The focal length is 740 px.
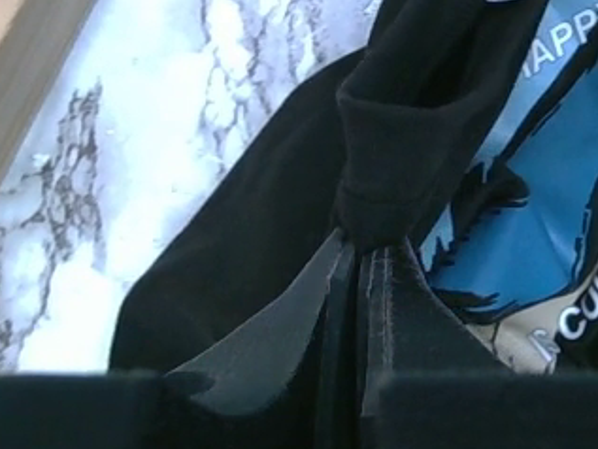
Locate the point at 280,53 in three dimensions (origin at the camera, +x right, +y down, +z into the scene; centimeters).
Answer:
(-0.7, -7.0, 30.0)

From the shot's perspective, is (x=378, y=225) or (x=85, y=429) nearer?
(x=85, y=429)

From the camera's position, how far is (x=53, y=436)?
0.04m

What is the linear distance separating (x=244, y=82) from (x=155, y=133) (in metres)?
0.04

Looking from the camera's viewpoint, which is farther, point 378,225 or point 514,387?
point 378,225

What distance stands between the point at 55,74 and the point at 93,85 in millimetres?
15

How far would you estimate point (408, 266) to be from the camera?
0.388 feet

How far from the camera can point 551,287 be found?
0.862ft

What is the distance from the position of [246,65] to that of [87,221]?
0.09 m

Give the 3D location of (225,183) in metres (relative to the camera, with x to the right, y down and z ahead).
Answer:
(-0.027, -0.016, 0.283)

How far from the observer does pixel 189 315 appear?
10.34 inches

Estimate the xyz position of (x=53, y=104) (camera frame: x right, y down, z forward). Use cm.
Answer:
(-9.6, -4.8, 30.5)

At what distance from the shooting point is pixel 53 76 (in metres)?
0.30

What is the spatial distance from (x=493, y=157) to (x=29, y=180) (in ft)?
0.60

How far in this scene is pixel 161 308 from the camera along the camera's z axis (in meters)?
0.27

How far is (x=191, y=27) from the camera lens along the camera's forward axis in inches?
11.85

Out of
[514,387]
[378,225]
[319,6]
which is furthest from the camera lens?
[319,6]

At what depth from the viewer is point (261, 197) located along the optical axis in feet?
0.86

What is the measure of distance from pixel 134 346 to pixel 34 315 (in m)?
0.06

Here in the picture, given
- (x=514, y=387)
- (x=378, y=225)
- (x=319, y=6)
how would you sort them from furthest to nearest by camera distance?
(x=319, y=6)
(x=378, y=225)
(x=514, y=387)

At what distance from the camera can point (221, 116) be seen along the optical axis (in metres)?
0.30

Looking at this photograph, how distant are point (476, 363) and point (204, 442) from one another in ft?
0.14
